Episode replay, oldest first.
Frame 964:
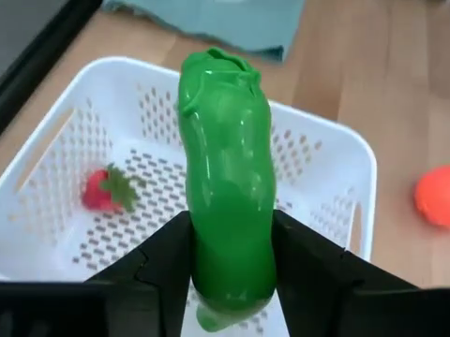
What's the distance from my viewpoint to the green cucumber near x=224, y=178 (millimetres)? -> 80 millimetres
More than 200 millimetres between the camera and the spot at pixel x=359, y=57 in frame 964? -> yes
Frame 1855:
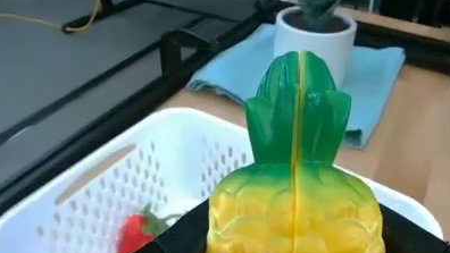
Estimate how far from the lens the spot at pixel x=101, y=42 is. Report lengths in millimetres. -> 2486 millimetres
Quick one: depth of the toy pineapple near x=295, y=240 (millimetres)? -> 63 millimetres
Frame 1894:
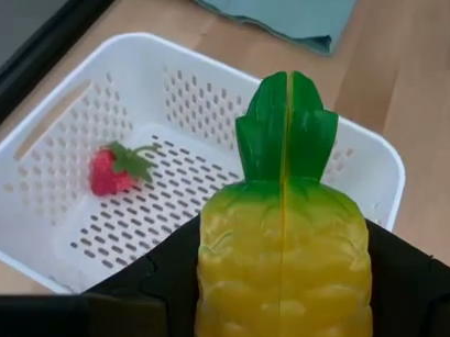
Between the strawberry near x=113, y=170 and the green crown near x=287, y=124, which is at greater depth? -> the strawberry
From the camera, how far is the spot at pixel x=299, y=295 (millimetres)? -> 63 millimetres
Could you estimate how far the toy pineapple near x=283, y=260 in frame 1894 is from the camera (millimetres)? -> 64 millimetres
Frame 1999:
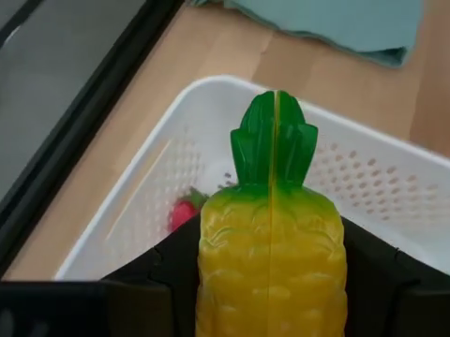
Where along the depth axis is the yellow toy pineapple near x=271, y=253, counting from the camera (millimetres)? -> 64 millimetres
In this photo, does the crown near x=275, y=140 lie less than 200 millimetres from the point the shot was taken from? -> yes
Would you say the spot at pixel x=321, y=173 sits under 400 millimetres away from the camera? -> yes
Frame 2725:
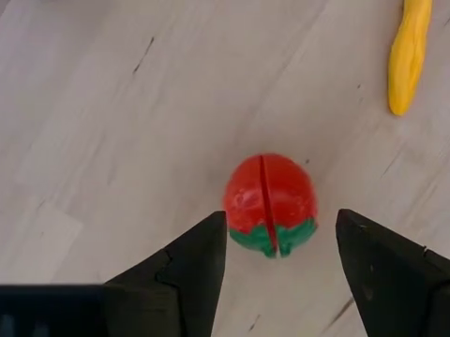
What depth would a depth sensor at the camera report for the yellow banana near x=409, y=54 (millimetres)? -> 139 millimetres
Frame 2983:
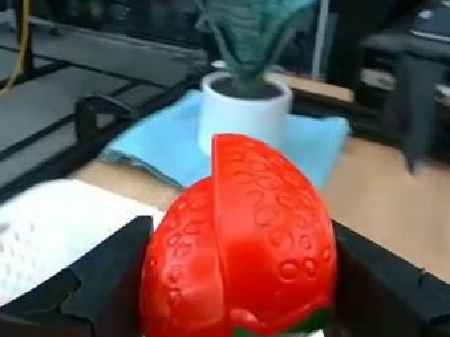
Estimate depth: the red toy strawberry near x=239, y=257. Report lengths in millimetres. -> 72 millimetres
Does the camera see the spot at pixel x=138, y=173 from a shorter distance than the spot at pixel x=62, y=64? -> yes
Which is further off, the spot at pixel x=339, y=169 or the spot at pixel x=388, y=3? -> the spot at pixel x=388, y=3
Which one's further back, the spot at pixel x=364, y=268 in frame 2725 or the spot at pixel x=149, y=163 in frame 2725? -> the spot at pixel x=149, y=163 in frame 2725
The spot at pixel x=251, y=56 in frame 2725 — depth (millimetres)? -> 151 millimetres
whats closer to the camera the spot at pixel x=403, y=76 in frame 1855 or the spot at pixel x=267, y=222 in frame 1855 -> the spot at pixel x=267, y=222 in frame 1855
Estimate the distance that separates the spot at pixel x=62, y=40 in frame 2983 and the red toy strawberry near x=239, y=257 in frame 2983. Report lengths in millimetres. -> 3772 millimetres
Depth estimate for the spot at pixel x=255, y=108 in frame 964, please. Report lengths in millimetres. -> 85 millimetres
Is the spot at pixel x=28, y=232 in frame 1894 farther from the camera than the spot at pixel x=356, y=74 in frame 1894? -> no
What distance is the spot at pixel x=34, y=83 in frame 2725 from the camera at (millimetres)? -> 156 millimetres
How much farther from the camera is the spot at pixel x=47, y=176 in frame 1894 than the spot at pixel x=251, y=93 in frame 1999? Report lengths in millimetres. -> 51 millimetres
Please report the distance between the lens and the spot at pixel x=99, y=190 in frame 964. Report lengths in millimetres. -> 215 millimetres
